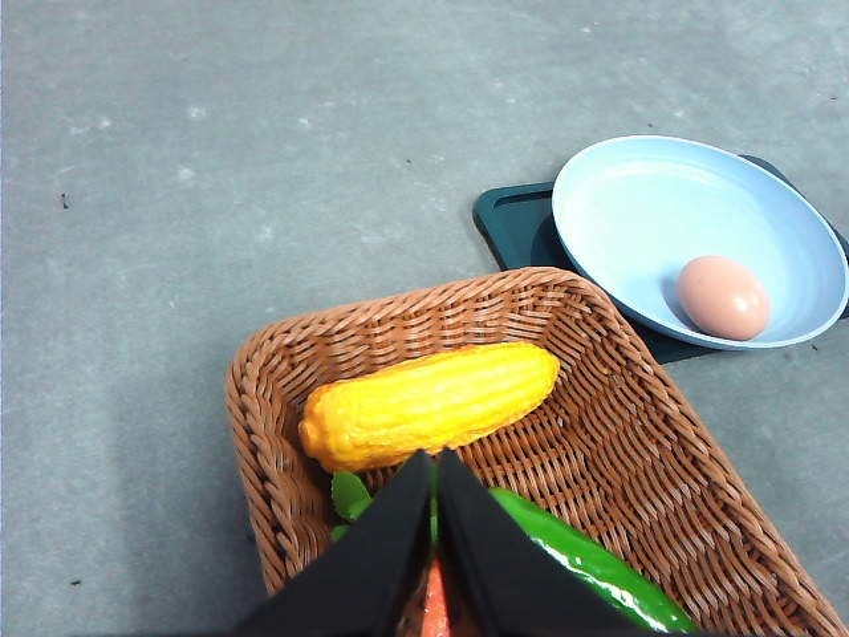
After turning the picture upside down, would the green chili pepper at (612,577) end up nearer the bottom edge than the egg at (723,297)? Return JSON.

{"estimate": "no"}

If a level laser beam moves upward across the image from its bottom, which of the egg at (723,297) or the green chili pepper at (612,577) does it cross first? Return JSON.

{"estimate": "the green chili pepper"}

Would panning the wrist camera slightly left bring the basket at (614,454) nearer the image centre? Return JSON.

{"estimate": "no"}

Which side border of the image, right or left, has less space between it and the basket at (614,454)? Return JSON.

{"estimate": "right"}

